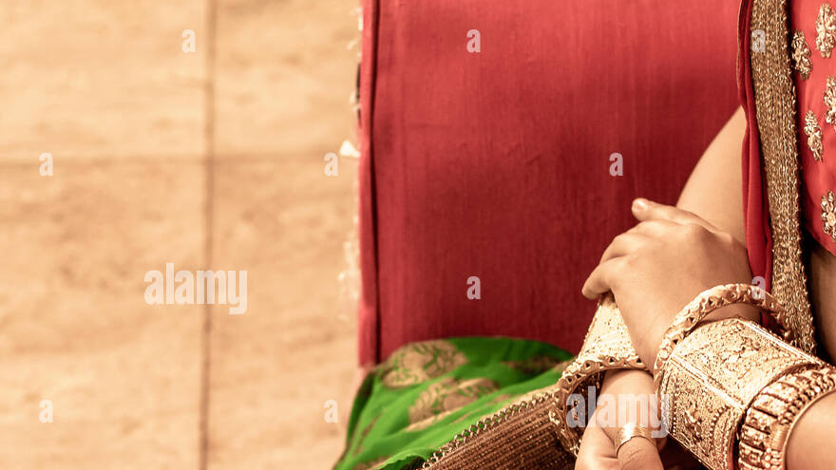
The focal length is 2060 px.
Is distance camera to the wide gold cuff bracelet at 721,387 smaller than 67 cm? Answer in JSON.
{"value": false}
When you look at this picture and think about how far things are from the camera, which would you say is nearer, the surface at 503,430 or the surface at 669,180? Answer in JSON.
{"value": "surface at 503,430"}
For this image, determine the depth of the surface at 498,335. Report lengths in cm. Round it. Answer in JSON.
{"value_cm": 121}
Depth estimate for the surface at 481,277, please. Report lengths in cm. Round it. Answer in JSON.
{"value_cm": 119}
